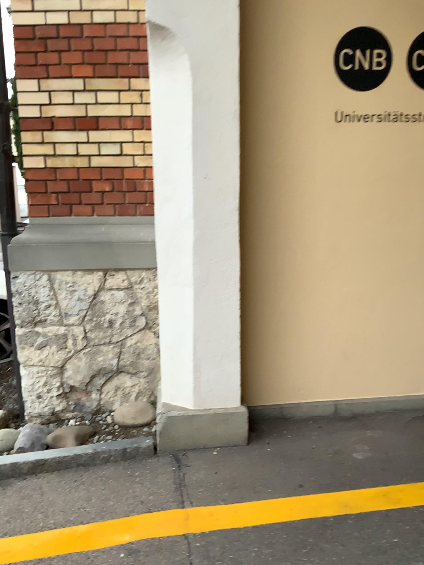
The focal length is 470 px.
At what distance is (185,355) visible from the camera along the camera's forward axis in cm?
250

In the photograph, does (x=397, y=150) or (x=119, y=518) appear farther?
(x=397, y=150)

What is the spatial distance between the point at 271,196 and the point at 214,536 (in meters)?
1.71

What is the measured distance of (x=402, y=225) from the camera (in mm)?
2736

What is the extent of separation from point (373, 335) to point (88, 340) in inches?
68.3

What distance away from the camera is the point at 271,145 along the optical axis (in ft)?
8.46

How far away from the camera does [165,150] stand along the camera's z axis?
93.5 inches

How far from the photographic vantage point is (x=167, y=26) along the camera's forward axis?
2.20 meters

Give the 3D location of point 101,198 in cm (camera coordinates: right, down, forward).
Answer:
(-65, -46, 280)

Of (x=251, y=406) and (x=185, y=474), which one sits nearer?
(x=185, y=474)

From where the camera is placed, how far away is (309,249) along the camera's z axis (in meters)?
2.71

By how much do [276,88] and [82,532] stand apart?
233 centimetres

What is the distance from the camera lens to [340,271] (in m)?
2.75

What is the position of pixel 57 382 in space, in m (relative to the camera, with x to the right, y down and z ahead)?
(-0.95, 0.65, 2.89)

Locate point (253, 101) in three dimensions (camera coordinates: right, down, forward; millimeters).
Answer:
(230, -940, 2520)

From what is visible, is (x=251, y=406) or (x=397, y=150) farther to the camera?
(x=251, y=406)

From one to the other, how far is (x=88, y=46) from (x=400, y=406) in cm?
281

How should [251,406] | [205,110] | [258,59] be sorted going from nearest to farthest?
[205,110], [258,59], [251,406]

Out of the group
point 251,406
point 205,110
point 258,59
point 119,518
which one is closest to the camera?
point 119,518

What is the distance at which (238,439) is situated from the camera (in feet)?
8.47

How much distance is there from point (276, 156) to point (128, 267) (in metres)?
1.07

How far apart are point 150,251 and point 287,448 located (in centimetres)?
136

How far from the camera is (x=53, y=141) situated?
2734 millimetres
